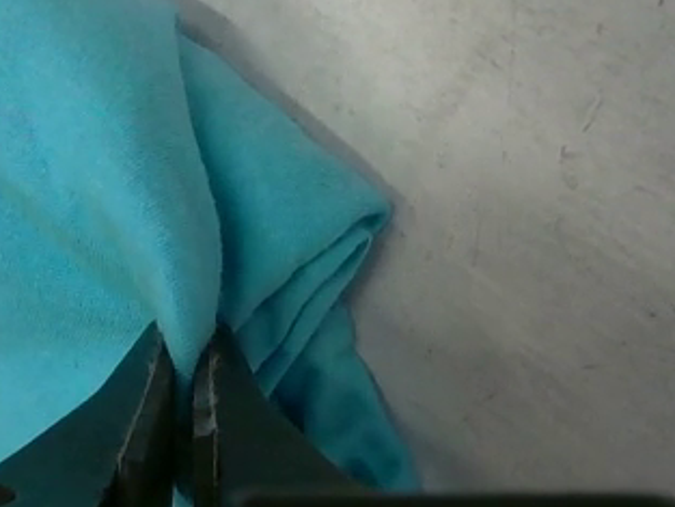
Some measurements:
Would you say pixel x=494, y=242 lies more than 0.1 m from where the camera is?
yes

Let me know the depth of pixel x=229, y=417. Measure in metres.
0.098 m

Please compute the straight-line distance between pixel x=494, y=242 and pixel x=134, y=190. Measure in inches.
2.4 in

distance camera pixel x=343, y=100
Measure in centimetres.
15.9 cm

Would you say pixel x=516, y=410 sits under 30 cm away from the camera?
yes

